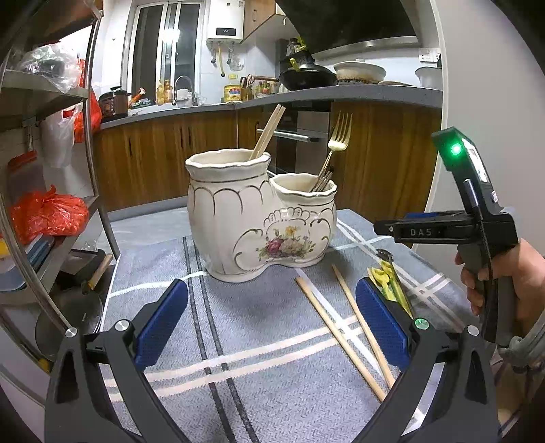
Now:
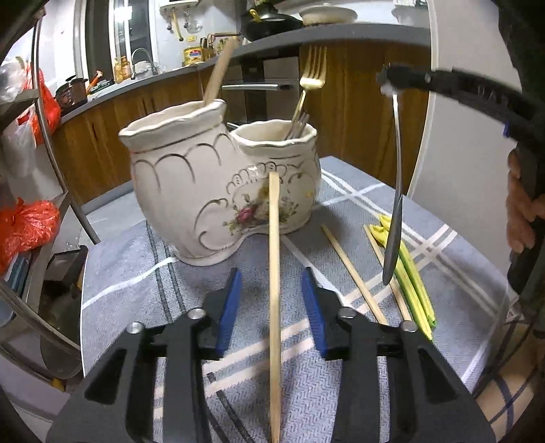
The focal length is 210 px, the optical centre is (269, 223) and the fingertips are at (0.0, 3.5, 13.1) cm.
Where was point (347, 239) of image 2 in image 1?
[352, 277]
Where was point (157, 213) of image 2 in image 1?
[207, 231]
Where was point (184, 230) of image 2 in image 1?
[225, 248]
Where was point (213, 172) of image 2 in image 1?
[256, 208]
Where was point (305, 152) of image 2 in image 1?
[325, 203]
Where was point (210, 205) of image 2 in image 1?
[249, 232]
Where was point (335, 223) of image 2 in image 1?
[343, 264]
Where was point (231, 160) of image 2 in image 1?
[269, 201]
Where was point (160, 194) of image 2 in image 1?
[214, 217]
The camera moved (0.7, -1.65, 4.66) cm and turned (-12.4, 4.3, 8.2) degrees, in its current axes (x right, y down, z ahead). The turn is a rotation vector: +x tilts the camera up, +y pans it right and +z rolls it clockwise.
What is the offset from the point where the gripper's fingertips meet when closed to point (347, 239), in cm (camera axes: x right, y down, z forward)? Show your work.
Match in image 1: (352, 277)
Lens distortion: too large to triangulate
Estimated depth: about 20.4 cm
Right of the camera: about 8.0 cm
Down from the camera: about 1.6 cm
Offset = (right, down, depth) - fingertips = (8.0, 1.6, 20.4) - (0.0, 3.5, 13.1) = (8.0, -1.9, 7.3) cm
Between the fingers? no
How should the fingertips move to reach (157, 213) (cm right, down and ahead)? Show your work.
Match in image 1: (207, 231)
Lens distortion: too large to triangulate
Estimated depth: about 13.4 cm
Right of the camera: about -8.0 cm
Down from the camera: about -0.8 cm
Offset = (right, down, depth) - fingertips = (-8.0, -0.8, 13.4) - (0.0, 3.5, 13.1) = (-8.0, -4.3, 0.3) cm
Between the fingers? no
